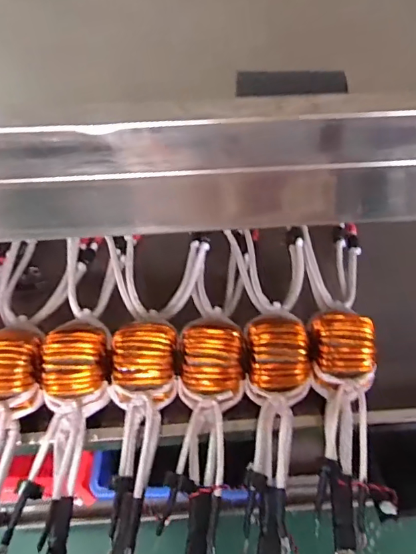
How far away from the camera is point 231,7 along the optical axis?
0.803 feet

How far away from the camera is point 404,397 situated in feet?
2.291

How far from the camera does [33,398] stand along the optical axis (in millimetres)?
484

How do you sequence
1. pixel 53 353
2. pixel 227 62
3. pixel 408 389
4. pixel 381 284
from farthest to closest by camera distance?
1. pixel 381 284
2. pixel 408 389
3. pixel 53 353
4. pixel 227 62

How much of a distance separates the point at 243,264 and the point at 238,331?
107 mm

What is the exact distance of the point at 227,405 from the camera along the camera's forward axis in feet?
1.578

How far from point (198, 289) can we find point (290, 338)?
0.127 metres

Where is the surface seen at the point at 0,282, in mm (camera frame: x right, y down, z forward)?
(-247, 7, 560)

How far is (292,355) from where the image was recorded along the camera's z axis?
480 millimetres

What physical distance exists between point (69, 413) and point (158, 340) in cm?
11.3

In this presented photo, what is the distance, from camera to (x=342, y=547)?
1.415ft

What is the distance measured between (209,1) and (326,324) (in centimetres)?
34.8

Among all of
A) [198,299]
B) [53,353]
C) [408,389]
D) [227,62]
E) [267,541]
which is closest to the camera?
[227,62]

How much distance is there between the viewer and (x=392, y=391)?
71.2cm

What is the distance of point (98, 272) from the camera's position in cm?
60.0

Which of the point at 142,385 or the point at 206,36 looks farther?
the point at 142,385

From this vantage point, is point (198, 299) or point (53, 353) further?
point (198, 299)

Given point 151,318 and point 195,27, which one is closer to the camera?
point 195,27

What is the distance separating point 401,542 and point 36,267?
1.221 m

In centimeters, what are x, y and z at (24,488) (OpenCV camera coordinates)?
(-16.9, 19.5, 42.8)

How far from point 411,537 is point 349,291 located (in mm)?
1040

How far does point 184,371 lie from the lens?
18.80 inches

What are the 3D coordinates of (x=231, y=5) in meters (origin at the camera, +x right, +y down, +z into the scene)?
(0.012, -0.141, 0.246)
